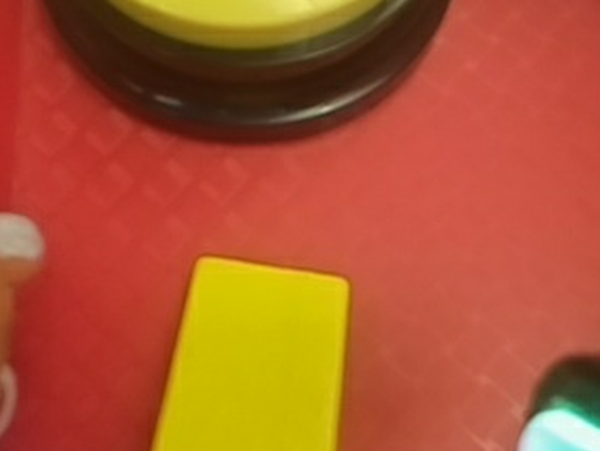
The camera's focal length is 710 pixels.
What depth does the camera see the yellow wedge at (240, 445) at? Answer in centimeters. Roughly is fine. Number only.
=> 11
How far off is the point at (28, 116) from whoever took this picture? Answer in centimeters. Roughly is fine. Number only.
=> 14
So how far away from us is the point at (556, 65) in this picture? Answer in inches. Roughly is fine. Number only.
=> 6
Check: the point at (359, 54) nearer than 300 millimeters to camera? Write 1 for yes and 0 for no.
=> 1
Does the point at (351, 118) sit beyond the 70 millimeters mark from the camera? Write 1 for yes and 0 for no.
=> 1
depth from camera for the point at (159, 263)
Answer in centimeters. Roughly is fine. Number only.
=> 13
